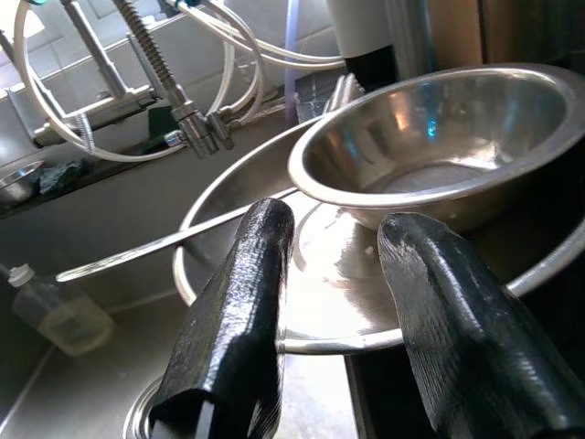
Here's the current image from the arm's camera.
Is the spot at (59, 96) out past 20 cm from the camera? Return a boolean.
True
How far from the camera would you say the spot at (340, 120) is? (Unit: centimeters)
20.8 cm
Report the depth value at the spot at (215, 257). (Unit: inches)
7.6 in
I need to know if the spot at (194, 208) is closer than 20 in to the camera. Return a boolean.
True
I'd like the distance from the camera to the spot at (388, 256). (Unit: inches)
3.8 in
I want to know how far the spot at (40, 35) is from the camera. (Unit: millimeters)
541 mm
